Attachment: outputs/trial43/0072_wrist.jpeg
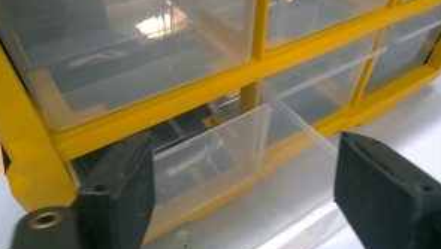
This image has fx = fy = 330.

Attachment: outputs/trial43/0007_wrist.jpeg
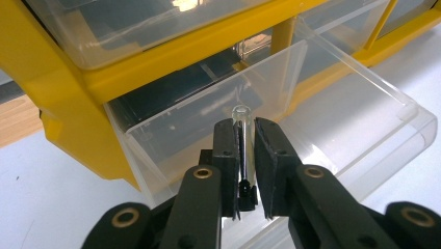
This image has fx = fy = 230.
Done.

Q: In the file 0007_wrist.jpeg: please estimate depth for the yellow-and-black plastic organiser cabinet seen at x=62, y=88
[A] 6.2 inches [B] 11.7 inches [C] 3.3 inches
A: C
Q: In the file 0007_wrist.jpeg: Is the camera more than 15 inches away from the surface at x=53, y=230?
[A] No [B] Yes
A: A
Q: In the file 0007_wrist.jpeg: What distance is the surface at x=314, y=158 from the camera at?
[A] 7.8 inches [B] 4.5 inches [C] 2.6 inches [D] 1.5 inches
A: A
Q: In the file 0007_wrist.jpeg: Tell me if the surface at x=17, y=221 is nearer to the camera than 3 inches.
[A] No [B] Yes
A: A
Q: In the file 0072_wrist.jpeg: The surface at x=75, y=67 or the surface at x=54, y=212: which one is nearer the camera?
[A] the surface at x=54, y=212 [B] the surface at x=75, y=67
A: A
